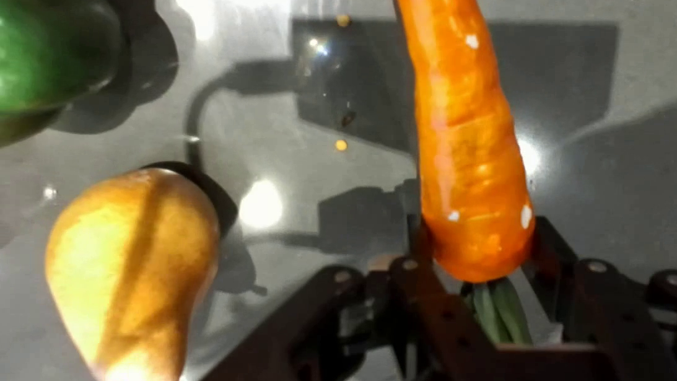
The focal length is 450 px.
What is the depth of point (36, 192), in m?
0.214
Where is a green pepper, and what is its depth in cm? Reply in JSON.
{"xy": [52, 51], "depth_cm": 13.0}
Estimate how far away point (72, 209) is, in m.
0.177
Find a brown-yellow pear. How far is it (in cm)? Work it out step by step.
Position in the image: (133, 280)
Opposite edges: (91, 374), (162, 169)
Size in pixels = sqrt((162 - 91)^2 + (374 - 169)^2) = 217 px
Real size ≈ 8.3 cm
Depth = focal length * real size / size in pixels = 450 * 8.3 / 217 = 17.2 cm
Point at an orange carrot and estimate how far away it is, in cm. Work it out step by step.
Position in the image: (461, 119)
Opposite edges: (418, 165), (520, 152)
Size in pixels = sqrt((520 - 418)^2 + (165 - 152)^2) = 103 px
Real size ≈ 3.4 cm
Depth = focal length * real size / size in pixels = 450 * 3.4 / 103 = 14.9 cm
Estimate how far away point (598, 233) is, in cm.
26.7
